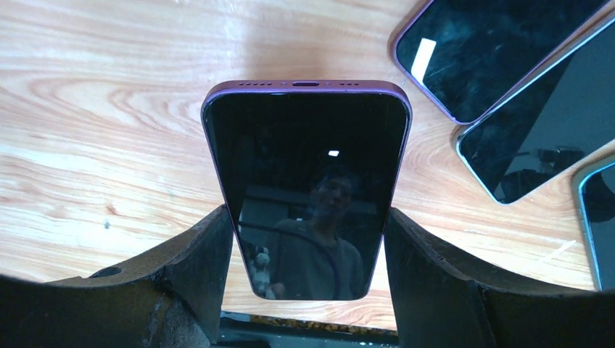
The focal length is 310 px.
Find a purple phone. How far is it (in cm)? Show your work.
Pixel: (306, 167)
Edge pixels: (221, 190), (394, 190)
Size in pixels = 394 − 221 = 173 px
True size ≈ 6.8 cm
Distance from the camera = focal length × true size ÷ size in pixels = 310 × 6.8 ÷ 173 = 12.2 cm
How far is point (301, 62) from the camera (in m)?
0.18
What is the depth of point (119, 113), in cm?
18.5
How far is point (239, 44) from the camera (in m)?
0.17
